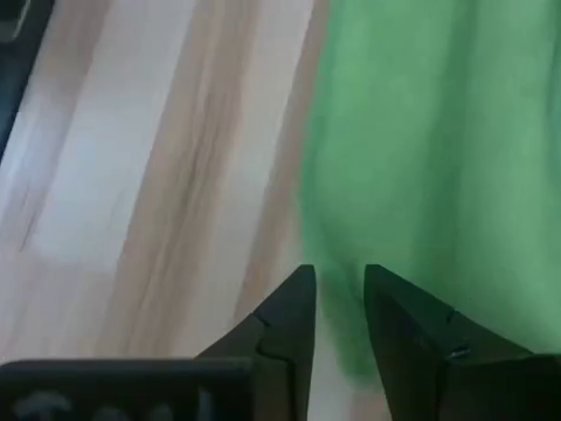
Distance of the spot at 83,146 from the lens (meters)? About 0.137 m.
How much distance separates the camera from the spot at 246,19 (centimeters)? About 13.6 cm.
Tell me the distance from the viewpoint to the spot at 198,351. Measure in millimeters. About 123 mm.
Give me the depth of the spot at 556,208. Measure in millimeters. About 112 mm.
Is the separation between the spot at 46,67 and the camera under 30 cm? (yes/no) Yes.
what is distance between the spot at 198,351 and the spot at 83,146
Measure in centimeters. About 8.2 cm.
